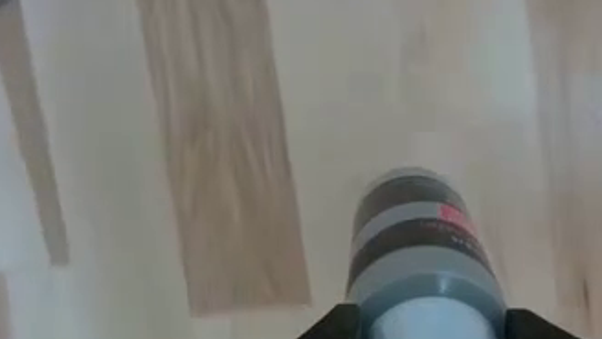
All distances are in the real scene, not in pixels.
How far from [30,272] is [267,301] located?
0.093m

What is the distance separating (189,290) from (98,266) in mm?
36

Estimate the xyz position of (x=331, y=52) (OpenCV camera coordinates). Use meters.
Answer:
(0.011, -0.040, 0.212)

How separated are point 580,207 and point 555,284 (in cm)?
2.8

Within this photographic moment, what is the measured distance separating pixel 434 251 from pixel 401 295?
13 millimetres

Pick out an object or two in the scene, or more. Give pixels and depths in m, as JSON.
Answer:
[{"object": "paint bottle", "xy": [424, 319], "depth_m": 0.093}]

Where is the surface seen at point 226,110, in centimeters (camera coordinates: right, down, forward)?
(-2.5, -2.0, 22.1)

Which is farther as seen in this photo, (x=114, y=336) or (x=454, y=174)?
(x=114, y=336)

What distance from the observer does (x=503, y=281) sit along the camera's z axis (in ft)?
0.658

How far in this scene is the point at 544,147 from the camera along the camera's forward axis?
196mm

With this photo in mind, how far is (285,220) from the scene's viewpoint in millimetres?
217

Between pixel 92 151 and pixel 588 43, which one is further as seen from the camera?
pixel 92 151

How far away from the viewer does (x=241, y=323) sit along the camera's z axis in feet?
0.729

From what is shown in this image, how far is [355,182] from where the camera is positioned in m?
0.211

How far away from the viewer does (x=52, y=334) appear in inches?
9.41

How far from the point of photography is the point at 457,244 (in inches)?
4.52

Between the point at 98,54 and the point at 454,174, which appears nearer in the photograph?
the point at 454,174

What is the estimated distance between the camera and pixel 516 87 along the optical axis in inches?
7.80
